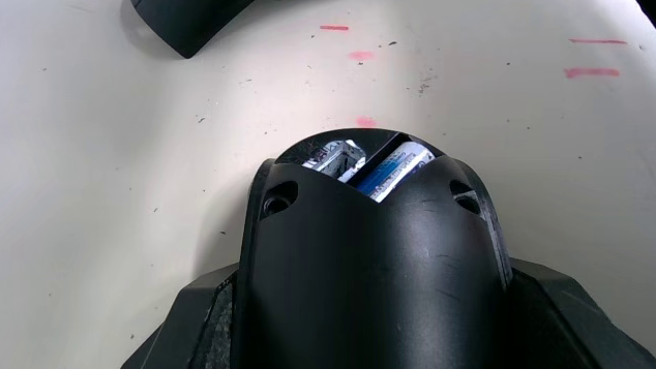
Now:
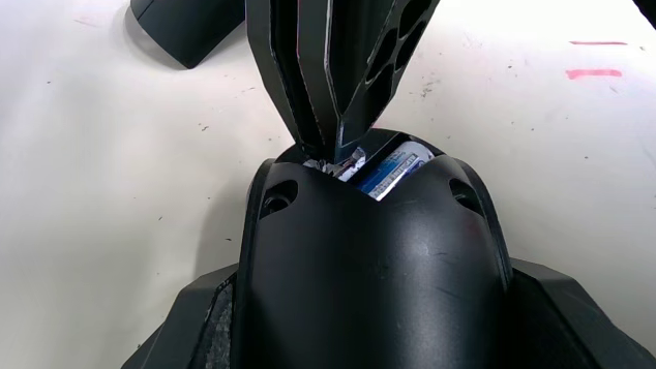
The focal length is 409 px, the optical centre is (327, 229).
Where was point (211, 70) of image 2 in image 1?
[209, 61]
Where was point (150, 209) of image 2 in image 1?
[147, 202]
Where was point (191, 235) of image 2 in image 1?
[189, 229]
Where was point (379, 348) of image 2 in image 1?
[374, 348]
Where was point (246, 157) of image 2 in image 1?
[243, 150]
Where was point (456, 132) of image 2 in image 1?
[454, 130]
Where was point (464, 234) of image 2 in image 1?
[459, 235]
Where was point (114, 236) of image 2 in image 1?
[111, 229]
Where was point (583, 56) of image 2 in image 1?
[581, 54]
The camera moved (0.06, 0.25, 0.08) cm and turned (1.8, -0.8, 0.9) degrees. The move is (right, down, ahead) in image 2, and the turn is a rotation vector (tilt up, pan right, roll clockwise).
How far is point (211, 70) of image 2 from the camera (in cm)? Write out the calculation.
In image 1: (209, 61)
Lens distortion: small
With the camera's turn undone = (209, 61) rotated by (-1.8, 0.8, -0.9) degrees = (214, 78)
Parallax in y = 78 − 70 = 8 px, too small to triangulate
Depth ≈ 14.7 cm
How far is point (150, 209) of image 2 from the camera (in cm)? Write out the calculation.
In image 1: (147, 202)
Lens distortion: small
With the camera's turn undone = (147, 202) rotated by (-1.8, 0.8, -0.9) degrees = (154, 218)
Parallax in y = 218 − 209 = 9 px, too small to triangulate
Depth ≈ 11.5 cm
